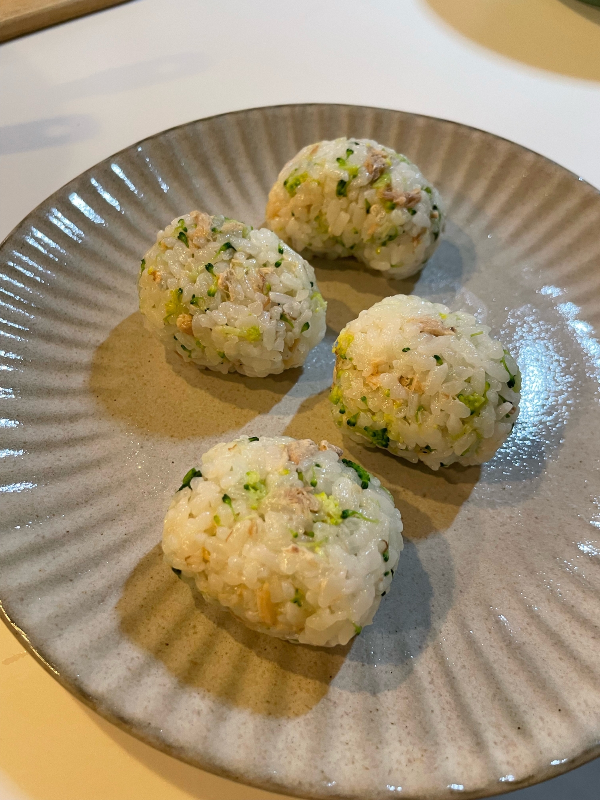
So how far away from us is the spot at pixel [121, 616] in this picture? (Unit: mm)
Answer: 189
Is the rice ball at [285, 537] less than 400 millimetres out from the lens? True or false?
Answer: true
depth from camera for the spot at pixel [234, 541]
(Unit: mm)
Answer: 176
